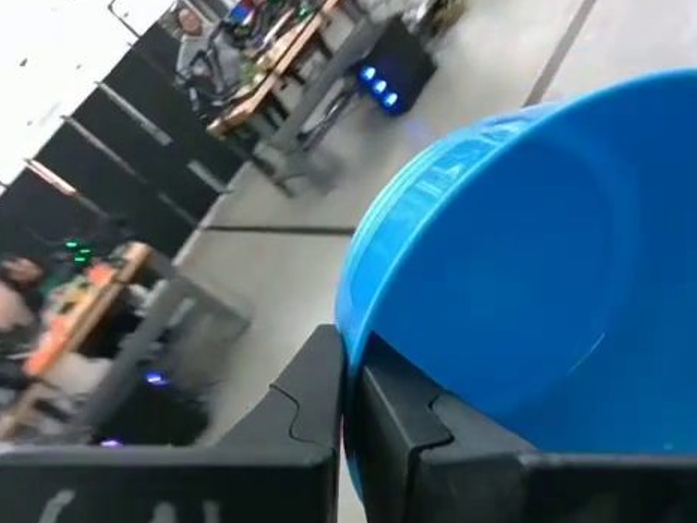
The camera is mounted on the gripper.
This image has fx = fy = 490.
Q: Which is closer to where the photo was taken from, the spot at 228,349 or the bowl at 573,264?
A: The bowl at 573,264
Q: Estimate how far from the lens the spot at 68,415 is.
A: About 10.0 feet
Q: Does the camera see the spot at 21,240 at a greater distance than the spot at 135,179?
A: No
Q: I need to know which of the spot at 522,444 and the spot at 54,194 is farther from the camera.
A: The spot at 54,194
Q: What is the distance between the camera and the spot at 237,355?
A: About 9.7 feet
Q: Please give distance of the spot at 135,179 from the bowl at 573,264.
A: About 14.8 feet
